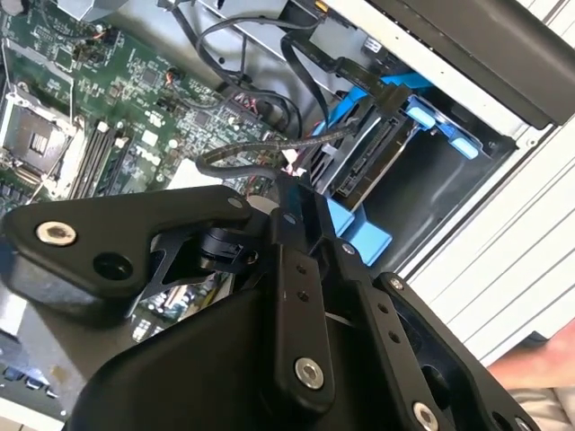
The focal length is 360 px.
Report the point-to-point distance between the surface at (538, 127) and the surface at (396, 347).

6 inches

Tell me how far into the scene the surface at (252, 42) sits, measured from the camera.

12 inches

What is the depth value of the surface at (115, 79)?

13 inches

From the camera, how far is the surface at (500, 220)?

15 inches

